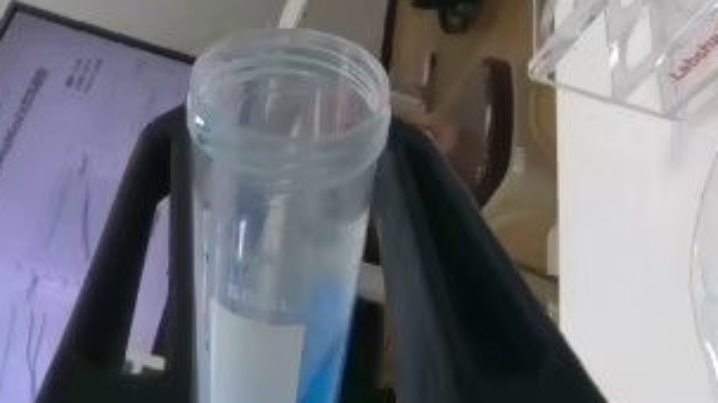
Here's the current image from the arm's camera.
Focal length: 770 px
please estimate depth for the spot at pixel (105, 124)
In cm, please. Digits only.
315.0
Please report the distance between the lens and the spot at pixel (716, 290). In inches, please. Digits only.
6.2
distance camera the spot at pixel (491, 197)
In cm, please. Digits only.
130.0
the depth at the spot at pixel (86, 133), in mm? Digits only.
3100
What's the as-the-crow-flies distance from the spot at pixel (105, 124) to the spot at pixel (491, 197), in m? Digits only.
2.280
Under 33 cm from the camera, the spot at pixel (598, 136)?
no
